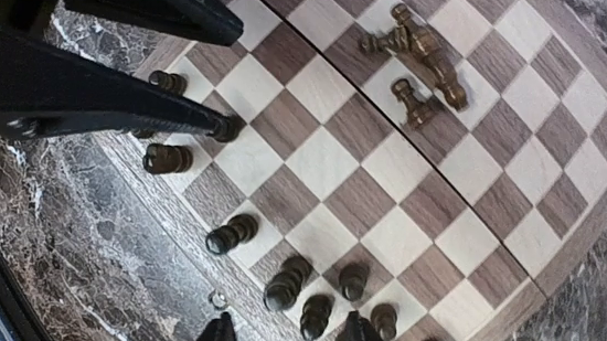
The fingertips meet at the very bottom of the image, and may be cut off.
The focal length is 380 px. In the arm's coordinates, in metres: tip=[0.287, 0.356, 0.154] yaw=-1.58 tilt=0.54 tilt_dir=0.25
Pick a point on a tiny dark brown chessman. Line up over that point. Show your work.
Tiny dark brown chessman: at (161, 159)
Where the gripper would land: (321, 249)
Error right in the picture ≈ -0.080 m
Error up in the picture ≈ 0.051 m
Picture right, in the arm's axes = (cos(yaw), sin(yaw)) = (cos(-1.58), sin(-1.58)) = (-0.009, -1.000)
Picture up, in the arm's axes = (-sin(yaw), cos(yaw)) = (1.000, -0.009)
Move = error right × picture right + error up × picture up = -0.080 × (-0.009, -1.000) + 0.051 × (1.000, -0.009) = (0.052, 0.080) m
New position = tip + move = (0.287, 0.356) + (0.052, 0.080) = (0.339, 0.436) m
Length of the move = √(0.052² + 0.080²) = 0.095 m
Lined up before moving (within 0.02 m)? 0.095 ≥ 0.02, so no
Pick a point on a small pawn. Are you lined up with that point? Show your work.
Small pawn: at (318, 307)
Where the gripper would land: (321, 249)
Error right in the picture ≈ 0.000 m
Error up in the picture ≈ -0.029 m
Picture right, in the arm's axes = (cos(yaw), sin(yaw)) = (cos(-1.58), sin(-1.58)) = (-0.009, -1.000)
Picture up, in the arm's axes = (-sin(yaw), cos(yaw)) = (1.000, -0.009)
Move = error right × picture right + error up × picture up = 0.000 × (-0.009, -1.000) + (-0.029) × (1.000, -0.009) = (-0.029, 0.000) m
New position = tip + move = (0.287, 0.356) + (-0.029, 0.000) = (0.258, 0.356) m
Length of the move = √((-0.029)² + 0.000²) = 0.029 m
Lined up (within 0.02 m)? 0.029 ≥ 0.02, so no
